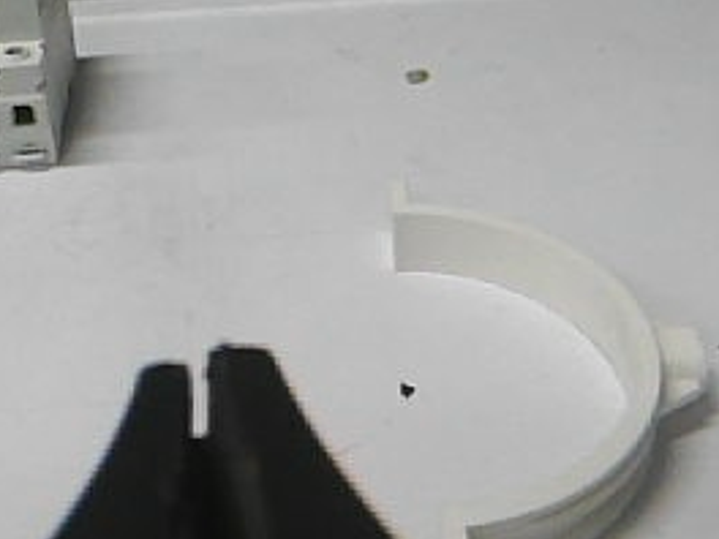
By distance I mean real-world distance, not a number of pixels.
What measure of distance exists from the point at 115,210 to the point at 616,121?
17.5cm

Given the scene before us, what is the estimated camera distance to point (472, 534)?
309 mm

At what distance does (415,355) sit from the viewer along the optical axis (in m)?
0.381

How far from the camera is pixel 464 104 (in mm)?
486

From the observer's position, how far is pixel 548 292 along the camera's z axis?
0.393 meters

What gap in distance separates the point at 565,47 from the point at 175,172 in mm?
161

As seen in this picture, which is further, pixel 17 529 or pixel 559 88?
pixel 559 88

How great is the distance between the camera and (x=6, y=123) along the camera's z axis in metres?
0.446

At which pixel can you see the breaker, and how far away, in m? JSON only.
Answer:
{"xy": [4, 50], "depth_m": 0.437}

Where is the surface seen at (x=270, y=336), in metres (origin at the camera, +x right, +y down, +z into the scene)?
(-0.025, 0.019, 0.388)

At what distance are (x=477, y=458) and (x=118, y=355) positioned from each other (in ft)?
0.341

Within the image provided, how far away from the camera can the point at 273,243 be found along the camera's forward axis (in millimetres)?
423

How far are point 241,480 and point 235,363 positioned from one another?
0.068 ft

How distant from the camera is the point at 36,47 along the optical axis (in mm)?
440

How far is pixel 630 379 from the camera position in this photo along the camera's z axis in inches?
14.15

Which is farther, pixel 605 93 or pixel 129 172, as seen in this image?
pixel 605 93

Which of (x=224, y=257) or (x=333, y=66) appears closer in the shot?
(x=224, y=257)

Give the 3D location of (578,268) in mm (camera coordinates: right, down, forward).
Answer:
(59, -1, 381)
